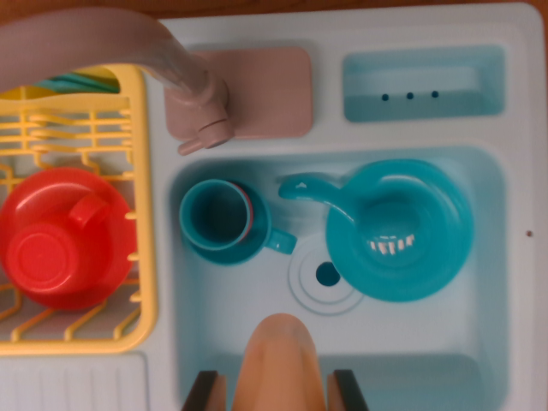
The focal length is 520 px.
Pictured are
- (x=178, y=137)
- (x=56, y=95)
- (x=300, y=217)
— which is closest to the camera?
(x=178, y=137)

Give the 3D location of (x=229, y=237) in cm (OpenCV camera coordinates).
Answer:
(-3.2, 1.7, 34.3)

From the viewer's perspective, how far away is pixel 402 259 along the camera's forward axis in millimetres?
359

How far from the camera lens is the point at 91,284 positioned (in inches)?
14.32

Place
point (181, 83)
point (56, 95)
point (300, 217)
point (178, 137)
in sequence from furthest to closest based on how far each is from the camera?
point (300, 217) > point (56, 95) > point (178, 137) > point (181, 83)

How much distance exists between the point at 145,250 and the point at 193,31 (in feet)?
0.440

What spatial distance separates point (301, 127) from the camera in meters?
0.300

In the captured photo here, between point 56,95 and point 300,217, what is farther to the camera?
point 300,217

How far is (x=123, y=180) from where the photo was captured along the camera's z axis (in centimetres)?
37.4

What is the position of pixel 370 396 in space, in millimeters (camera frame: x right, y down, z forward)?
(63, 126, 357)

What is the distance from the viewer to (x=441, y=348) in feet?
1.232

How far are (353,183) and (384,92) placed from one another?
6.5cm

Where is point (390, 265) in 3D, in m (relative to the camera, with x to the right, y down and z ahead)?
(0.079, 0.038, 0.365)

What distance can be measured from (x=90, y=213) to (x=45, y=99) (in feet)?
0.247

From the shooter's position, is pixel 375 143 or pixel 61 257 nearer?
pixel 375 143

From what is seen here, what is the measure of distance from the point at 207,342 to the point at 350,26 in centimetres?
23.3

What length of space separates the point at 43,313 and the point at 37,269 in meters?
0.041

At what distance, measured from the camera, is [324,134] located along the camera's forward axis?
1.017 ft

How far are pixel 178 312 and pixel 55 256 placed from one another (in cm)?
8.5

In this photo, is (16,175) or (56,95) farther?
(16,175)

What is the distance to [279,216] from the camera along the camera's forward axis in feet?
1.233

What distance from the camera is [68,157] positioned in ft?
1.203

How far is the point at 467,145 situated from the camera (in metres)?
0.309
